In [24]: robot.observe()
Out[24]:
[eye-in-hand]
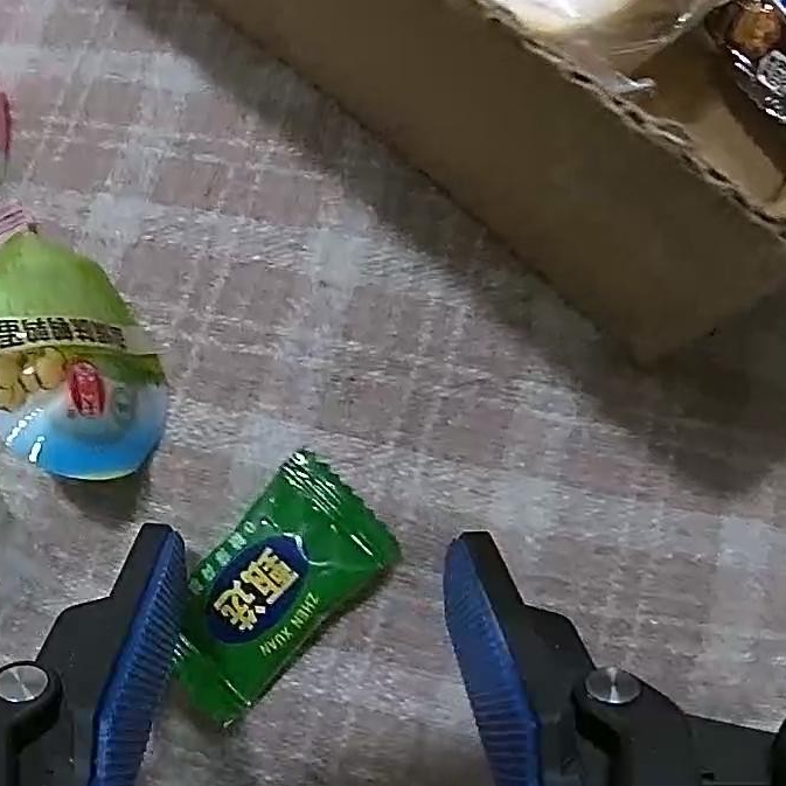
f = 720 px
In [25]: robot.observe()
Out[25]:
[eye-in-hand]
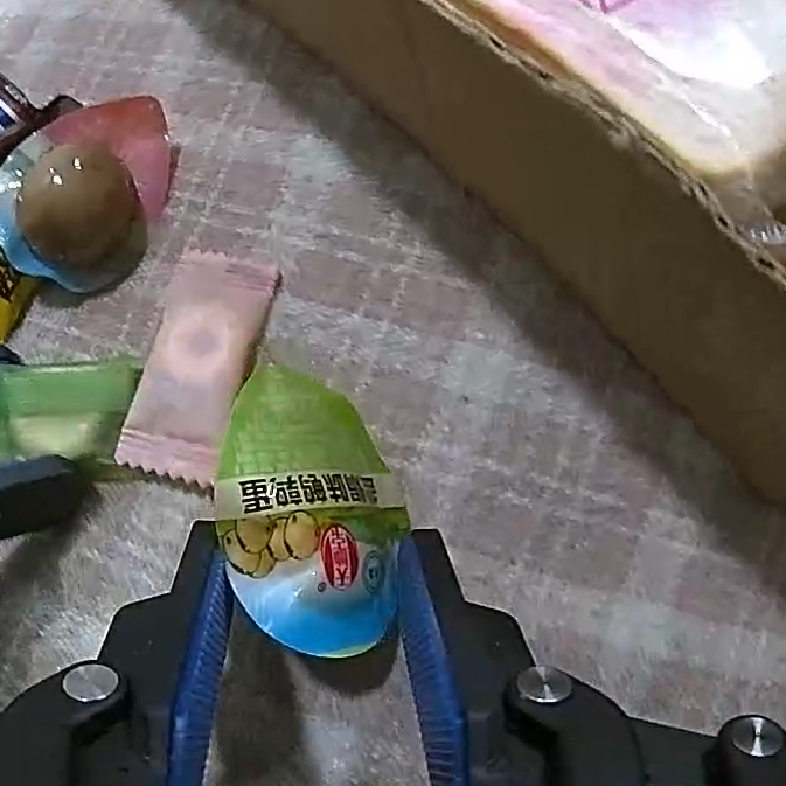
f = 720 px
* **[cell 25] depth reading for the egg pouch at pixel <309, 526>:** 0.109 m
